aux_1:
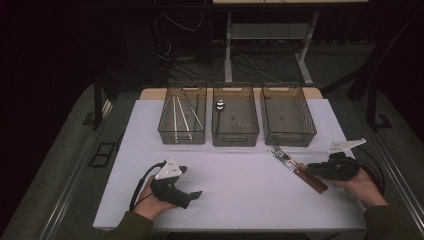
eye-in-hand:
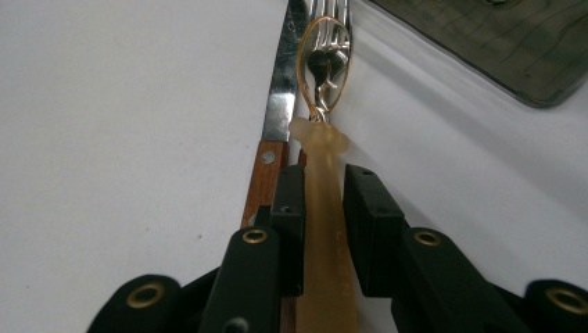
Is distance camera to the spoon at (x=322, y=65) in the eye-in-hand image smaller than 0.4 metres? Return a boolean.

true

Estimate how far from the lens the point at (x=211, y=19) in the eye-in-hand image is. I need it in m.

0.182

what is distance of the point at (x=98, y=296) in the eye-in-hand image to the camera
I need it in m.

0.121

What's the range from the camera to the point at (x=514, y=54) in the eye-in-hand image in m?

0.118

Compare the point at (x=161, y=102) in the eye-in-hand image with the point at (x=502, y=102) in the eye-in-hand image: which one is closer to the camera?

point at (x=502, y=102) in the eye-in-hand image

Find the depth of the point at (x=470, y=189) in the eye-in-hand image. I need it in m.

0.118

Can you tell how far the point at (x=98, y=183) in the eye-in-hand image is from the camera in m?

0.144

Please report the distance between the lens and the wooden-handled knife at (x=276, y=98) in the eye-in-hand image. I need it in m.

0.146

